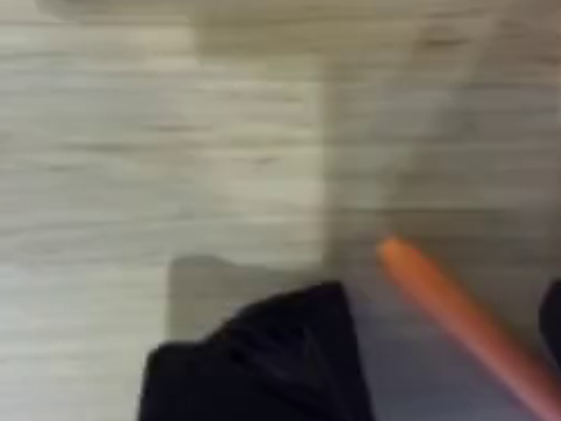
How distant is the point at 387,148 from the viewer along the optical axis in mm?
203

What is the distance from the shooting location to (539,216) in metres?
0.209

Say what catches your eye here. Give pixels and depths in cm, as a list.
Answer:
- pen (482,351): 21.3 cm

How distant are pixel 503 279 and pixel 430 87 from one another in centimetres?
5.2

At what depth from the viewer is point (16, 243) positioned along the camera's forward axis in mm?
199

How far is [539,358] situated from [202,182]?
3.86 inches

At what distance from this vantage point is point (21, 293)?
20.1cm

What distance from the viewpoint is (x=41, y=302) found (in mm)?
202

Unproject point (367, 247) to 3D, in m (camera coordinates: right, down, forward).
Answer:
(0.022, 0.009, 0.207)

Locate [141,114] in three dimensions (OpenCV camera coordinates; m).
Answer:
(-0.033, -0.023, 0.197)

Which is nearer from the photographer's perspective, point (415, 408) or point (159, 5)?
point (159, 5)

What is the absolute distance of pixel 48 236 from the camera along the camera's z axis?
0.654 ft

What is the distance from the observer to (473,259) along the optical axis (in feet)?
0.687

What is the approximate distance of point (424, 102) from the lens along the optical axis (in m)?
0.202

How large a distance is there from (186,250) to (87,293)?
0.088 feet
